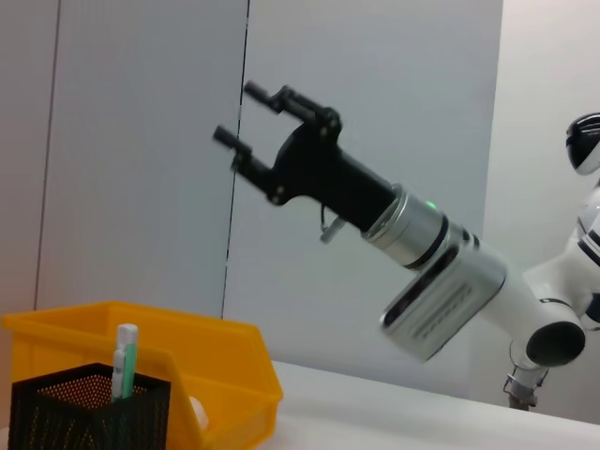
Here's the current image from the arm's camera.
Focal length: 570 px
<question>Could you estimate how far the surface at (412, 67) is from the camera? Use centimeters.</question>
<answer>Roughly 88.6 cm</answer>
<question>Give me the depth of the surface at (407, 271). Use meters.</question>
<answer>Roughly 0.884 m</answer>
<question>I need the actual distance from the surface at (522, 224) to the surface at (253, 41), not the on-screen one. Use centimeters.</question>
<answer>Roughly 194.5 cm</answer>
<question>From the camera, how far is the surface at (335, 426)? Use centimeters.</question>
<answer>Roughly 65.5 cm</answer>
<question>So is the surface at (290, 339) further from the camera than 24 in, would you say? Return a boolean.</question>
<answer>True</answer>
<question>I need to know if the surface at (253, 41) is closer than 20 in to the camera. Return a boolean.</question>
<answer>False</answer>
